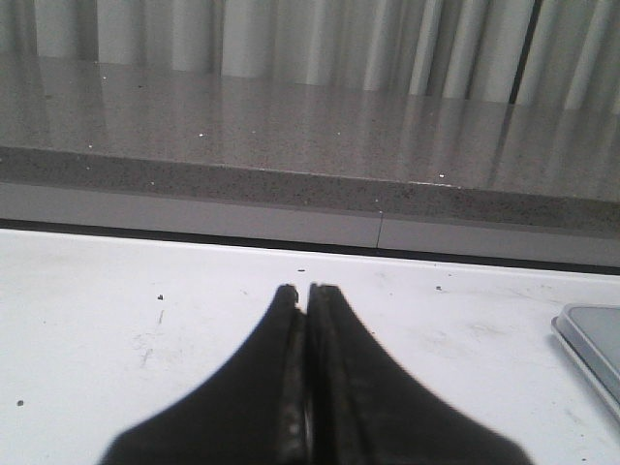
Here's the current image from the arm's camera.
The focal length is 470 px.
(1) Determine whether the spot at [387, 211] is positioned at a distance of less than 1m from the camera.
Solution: Yes.
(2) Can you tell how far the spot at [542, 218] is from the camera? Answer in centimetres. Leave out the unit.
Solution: 53.2
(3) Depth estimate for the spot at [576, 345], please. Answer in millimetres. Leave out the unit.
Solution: 388
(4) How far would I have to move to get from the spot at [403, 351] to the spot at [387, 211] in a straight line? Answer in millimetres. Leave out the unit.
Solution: 174
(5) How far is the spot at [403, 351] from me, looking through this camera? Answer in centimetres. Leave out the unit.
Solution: 40.3
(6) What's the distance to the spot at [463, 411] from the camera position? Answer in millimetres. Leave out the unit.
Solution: 349
